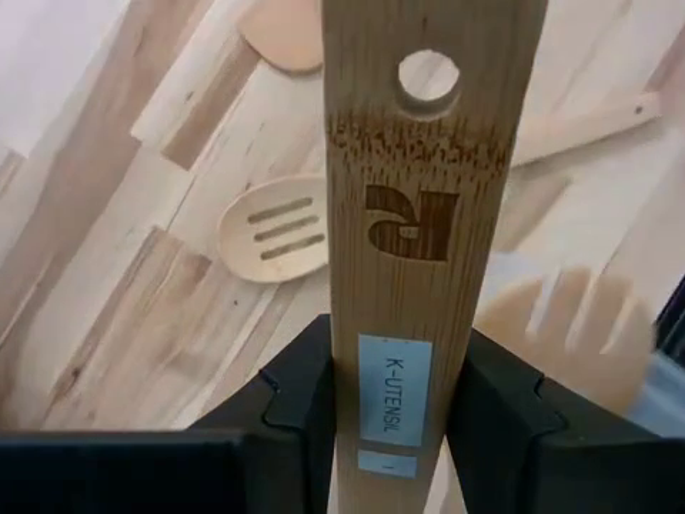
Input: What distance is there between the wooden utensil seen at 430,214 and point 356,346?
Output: Approximately 28 mm
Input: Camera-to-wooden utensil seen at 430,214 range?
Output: Approximately 65 mm
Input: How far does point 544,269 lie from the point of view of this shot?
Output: Approximately 313 mm
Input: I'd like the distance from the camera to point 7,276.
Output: Approximately 291 mm
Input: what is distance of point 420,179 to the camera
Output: Approximately 62 mm
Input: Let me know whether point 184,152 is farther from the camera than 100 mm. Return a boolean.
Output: True
